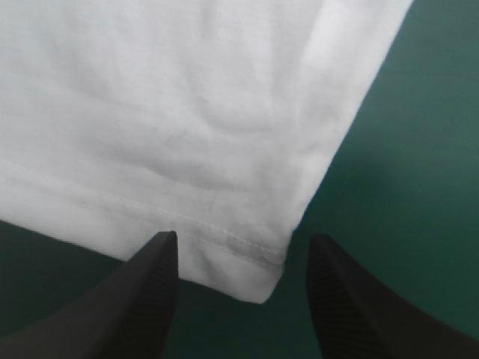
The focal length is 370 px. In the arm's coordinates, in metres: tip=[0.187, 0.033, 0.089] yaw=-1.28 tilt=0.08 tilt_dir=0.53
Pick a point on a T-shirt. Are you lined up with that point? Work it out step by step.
T-shirt: pixel (195, 119)
Going straight down, the gripper lands at: (243, 239)
Error right in the picture ~ -0.017 m
Error up in the picture ~ 0.044 m
Picture right, in the arm's axes = (cos(yaw), sin(yaw)) = (cos(-1.28), sin(-1.28)) = (0.287, -0.958)
Picture up, in the arm's axes = (-sin(yaw), cos(yaw)) = (0.958, 0.287)
Move = error right * picture right + error up * picture up = -0.017 * (0.287, -0.958) + 0.044 * (0.958, 0.287) = (0.037, 0.029) m
Target = tip + move = (0.187, 0.033) + (0.037, 0.029) = (0.224, 0.062) m
Distance to move = sqrt(0.037**2 + 0.029**2) = 0.047 m
Lined up (within 0.02 m)? 0.047 >= 0.02, so no
